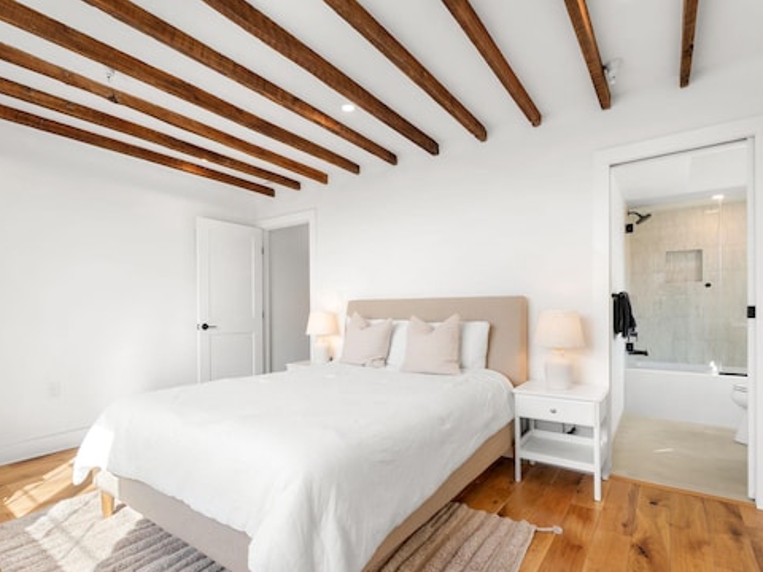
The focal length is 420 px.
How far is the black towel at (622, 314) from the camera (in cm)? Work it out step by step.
Edges: (623, 291), (625, 338)
Actual size ≈ 39.4 cm
Size in pixels = sqrt((625 - 623)^2 + (338 - 291)^2) = 47 px
Distance from the camera = focal length * actual size / size in pixels = 420 * 39.4 / 47 = 352.1 cm
